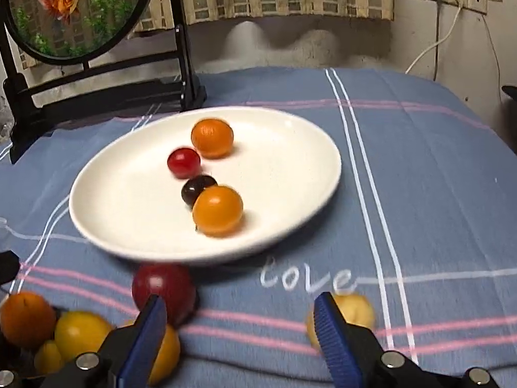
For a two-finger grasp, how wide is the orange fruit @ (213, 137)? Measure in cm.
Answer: 4.5
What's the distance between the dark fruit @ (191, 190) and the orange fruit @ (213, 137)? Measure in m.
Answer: 0.089
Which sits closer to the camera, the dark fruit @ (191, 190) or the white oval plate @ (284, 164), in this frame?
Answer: dark fruit
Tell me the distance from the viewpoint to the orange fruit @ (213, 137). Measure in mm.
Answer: 314
